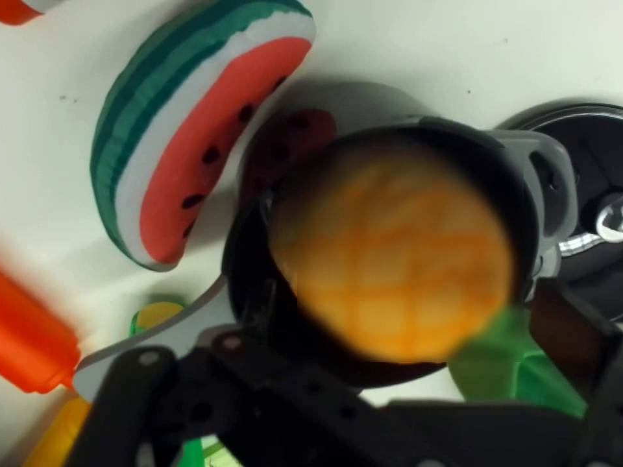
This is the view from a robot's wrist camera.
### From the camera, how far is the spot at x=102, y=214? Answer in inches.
I'd estimate 7.8in.

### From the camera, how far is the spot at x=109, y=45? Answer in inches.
I'd estimate 8.1in.

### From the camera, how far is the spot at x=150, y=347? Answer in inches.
I'd estimate 4.3in.

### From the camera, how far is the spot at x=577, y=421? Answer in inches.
I'd estimate 3.4in.

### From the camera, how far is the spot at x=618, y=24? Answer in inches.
I'd estimate 8.6in.

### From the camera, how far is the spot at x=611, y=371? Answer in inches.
I'd estimate 3.8in.

